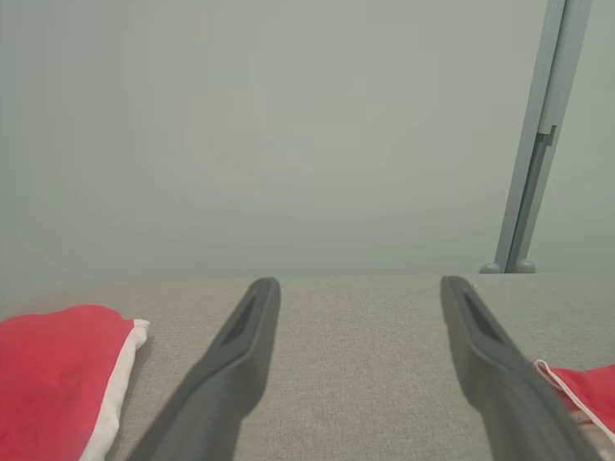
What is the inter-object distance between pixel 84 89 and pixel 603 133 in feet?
2.755

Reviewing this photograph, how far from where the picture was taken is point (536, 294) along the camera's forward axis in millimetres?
401

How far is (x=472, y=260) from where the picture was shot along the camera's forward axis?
743 millimetres

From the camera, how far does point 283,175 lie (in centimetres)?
68.9

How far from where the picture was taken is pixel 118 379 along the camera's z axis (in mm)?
285

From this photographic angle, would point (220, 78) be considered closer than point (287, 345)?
No

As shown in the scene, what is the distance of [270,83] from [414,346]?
1.540 feet

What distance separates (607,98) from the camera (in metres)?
0.632

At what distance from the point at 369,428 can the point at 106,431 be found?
0.161 m

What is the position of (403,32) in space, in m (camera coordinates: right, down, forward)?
(0.145, -0.296, 0.609)

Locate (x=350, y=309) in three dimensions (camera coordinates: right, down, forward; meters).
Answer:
(0.042, 0.077, 0.389)

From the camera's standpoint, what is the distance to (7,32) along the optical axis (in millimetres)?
614

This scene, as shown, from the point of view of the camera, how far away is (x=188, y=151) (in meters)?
0.677

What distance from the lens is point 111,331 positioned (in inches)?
12.77

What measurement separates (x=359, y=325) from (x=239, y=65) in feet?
1.479

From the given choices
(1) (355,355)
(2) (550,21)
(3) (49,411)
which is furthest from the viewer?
(2) (550,21)

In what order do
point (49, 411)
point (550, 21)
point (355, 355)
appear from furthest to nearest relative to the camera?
point (550, 21)
point (355, 355)
point (49, 411)

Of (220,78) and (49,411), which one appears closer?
(49,411)

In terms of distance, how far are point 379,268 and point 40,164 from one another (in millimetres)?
574

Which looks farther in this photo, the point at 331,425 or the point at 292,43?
the point at 292,43

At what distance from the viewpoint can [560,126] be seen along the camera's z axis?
655 millimetres

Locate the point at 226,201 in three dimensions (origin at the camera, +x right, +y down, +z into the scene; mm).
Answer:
(-132, -47, 705)

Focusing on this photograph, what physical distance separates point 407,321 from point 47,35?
2.050 feet
